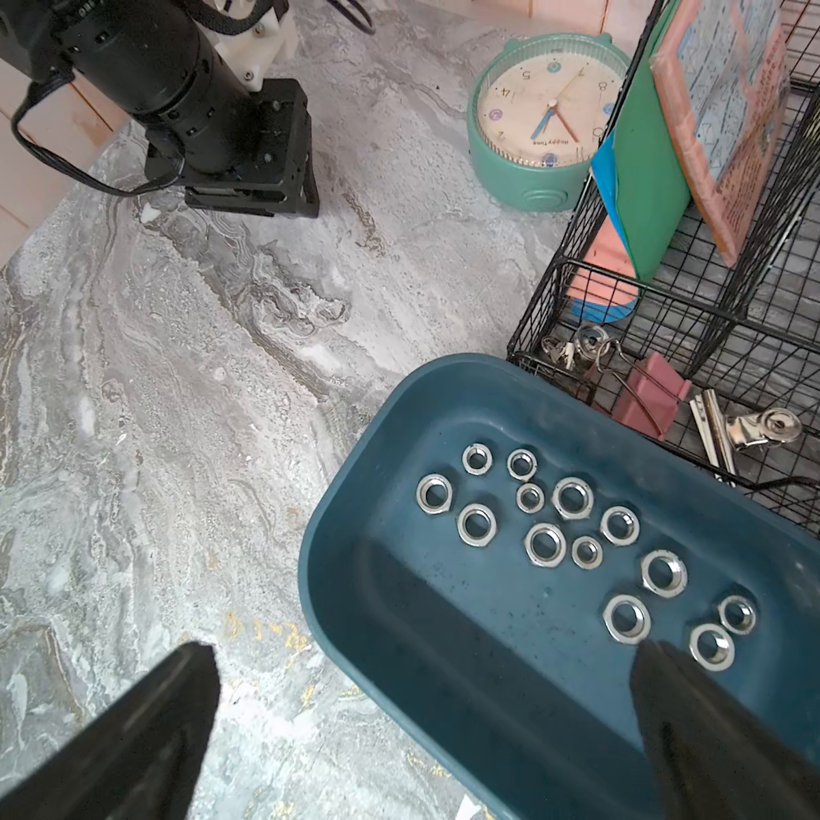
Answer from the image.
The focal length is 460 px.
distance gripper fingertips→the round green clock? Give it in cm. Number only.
38.1
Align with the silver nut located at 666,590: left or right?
right
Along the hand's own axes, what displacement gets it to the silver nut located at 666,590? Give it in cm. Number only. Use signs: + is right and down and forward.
13.0, 11.2, 12.3
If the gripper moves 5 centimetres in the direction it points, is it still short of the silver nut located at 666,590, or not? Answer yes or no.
yes
